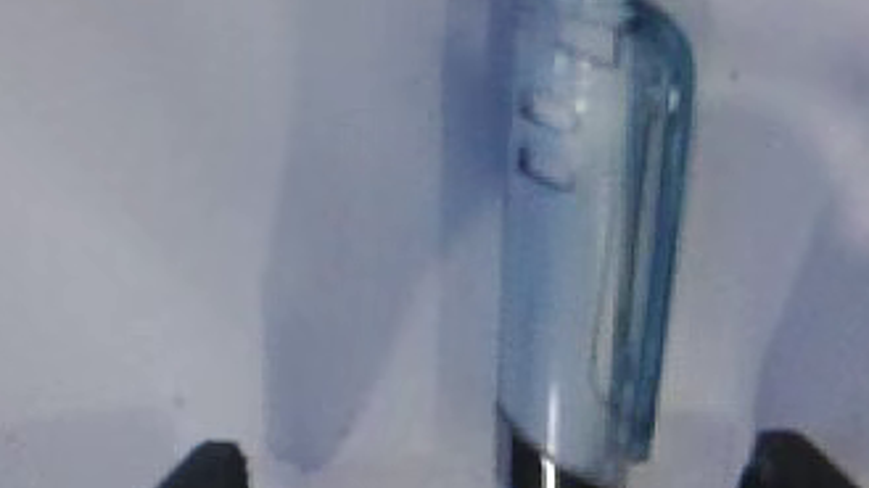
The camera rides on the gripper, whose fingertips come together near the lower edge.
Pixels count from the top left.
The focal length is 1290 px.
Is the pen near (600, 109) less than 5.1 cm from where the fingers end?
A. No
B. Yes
B.
